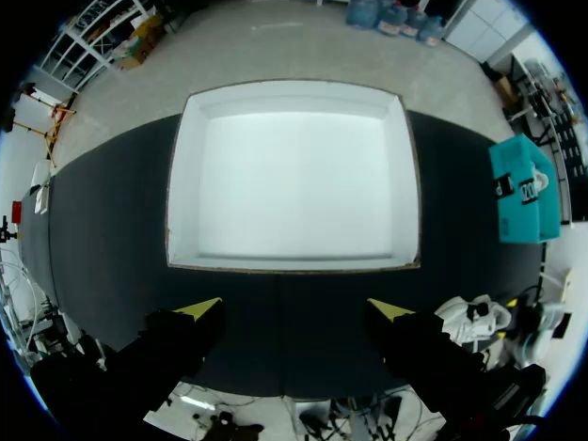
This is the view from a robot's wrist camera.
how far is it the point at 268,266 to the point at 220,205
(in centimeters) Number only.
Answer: 15.3
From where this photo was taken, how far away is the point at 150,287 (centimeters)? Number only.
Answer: 35.1
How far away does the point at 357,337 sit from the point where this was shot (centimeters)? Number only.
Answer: 34.1
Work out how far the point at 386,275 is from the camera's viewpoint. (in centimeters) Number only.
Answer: 34.5
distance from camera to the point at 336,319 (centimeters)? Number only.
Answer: 34.4
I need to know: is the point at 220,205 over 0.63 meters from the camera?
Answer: no
